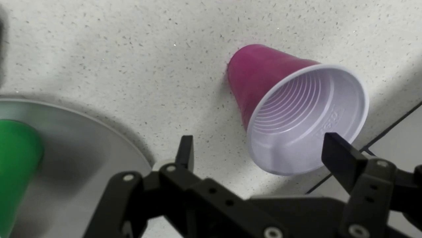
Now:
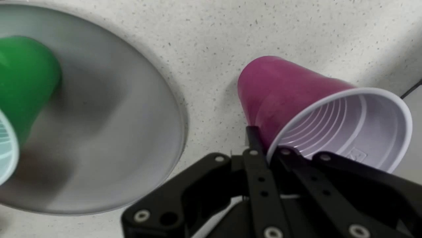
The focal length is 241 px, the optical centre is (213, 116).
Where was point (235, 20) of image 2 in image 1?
[203, 103]
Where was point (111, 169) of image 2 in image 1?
[86, 223]
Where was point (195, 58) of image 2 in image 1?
[167, 132]
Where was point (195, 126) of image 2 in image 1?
hidden
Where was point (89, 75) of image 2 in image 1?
[69, 149]
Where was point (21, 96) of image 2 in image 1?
[8, 196]
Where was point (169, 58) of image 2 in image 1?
[143, 132]
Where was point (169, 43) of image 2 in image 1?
[144, 122]
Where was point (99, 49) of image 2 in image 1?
[79, 129]
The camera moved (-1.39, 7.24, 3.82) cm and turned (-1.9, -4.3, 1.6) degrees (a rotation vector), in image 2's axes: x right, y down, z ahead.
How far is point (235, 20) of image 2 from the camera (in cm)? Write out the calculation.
Same point in image 1: (203, 103)
Lens distortion: small
Without the rotation = (203, 103) rotated by (1.9, 4.3, -1.6) degrees = (221, 95)
Parallax in y = 95 - 20 = 75 px
Pixels from centre = 95 - 116 = -21 px
Depth = (focal length × move down - pixels from centre × move ahead) / parallax = (241 × 7.24 - (-21) × 3.82) / 75 = (1744.84 - (-80.22)) / 75 = 1825.06 / 75 = 24.3 cm
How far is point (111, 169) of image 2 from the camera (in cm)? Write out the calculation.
Same point in image 1: (86, 223)
Lens distortion: small
Without the rotation = (86, 223) rotated by (1.9, 4.3, -1.6) degrees = (113, 213)
Parallax in y = 213 - 169 = 44 px
Pixels from centre = 213 - 116 = 97 px
Depth = (focal length × move down - pixels from centre × move ahead) / parallax = (241 × 7.24 - 97 × 3.82) / 44 = (1744.84 - 370.54) / 44 = 1374.3 / 44 = 31.2 cm
